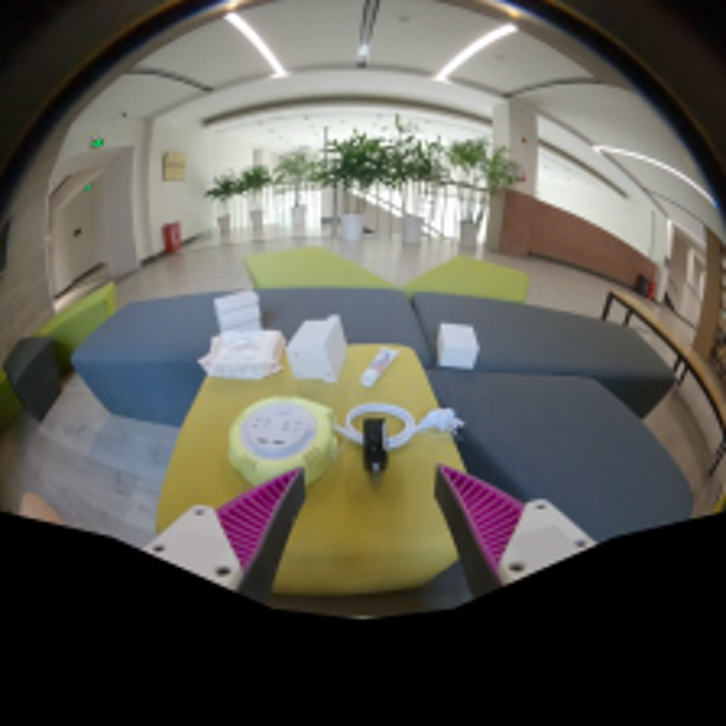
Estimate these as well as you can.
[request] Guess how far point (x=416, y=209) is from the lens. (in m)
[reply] The camera is 4.211 m from point (x=416, y=209).
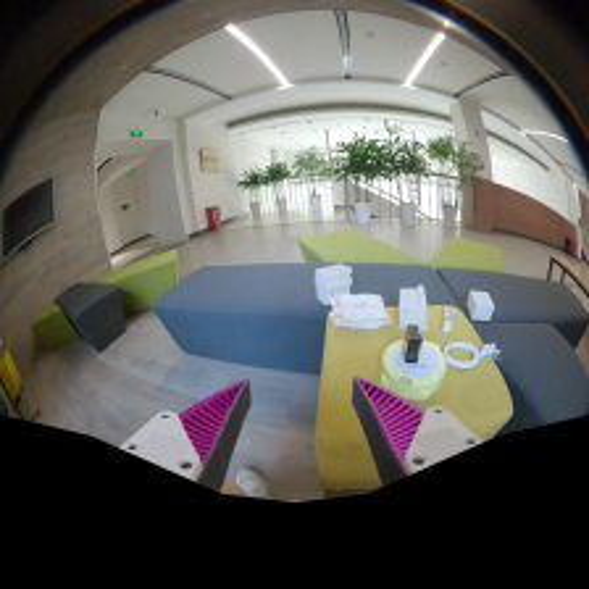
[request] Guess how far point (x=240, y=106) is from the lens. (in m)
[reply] The camera is 4.090 m from point (x=240, y=106).
